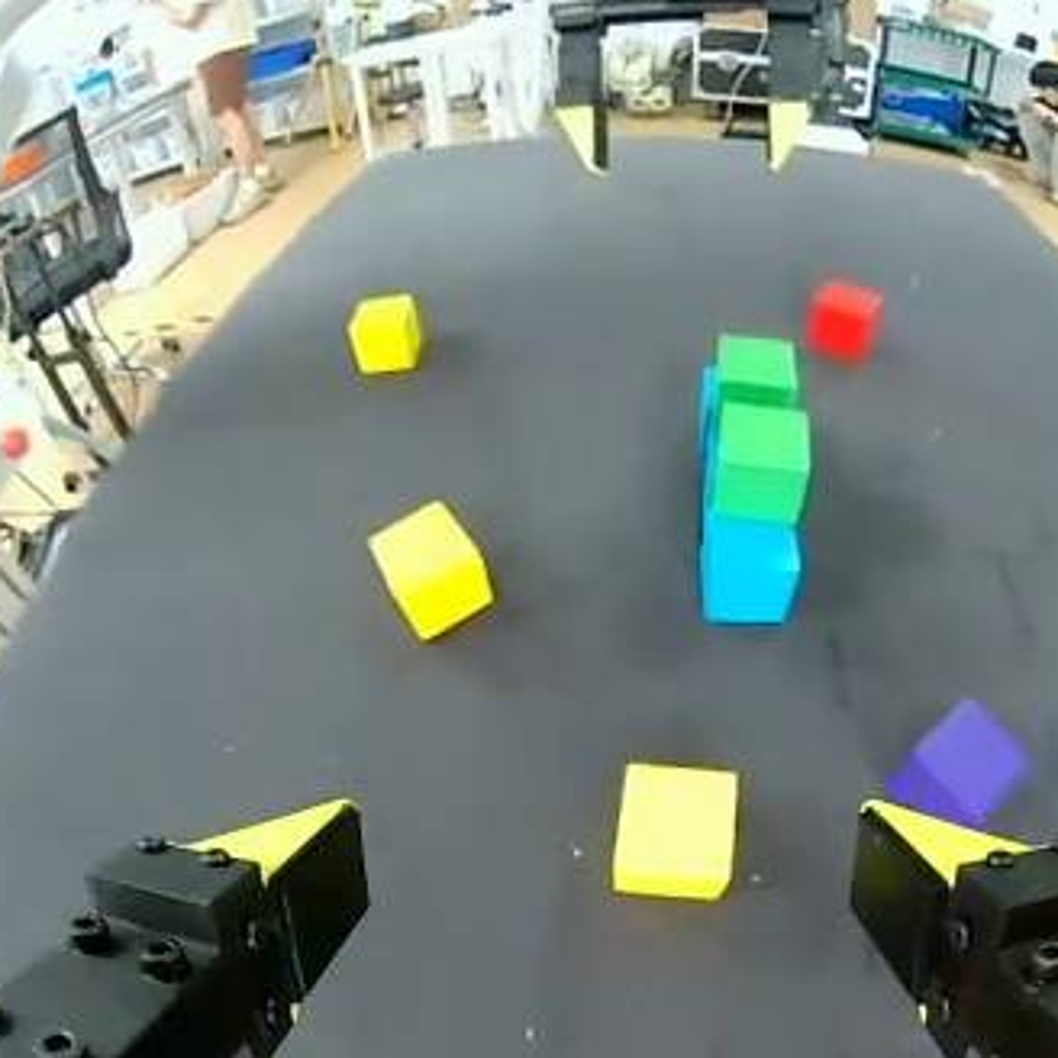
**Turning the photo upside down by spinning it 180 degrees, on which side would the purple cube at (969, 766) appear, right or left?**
left

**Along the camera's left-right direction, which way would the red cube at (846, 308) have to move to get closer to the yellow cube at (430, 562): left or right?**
left

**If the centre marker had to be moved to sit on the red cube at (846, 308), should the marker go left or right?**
right

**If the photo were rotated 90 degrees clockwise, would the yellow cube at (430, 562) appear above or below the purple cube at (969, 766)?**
above

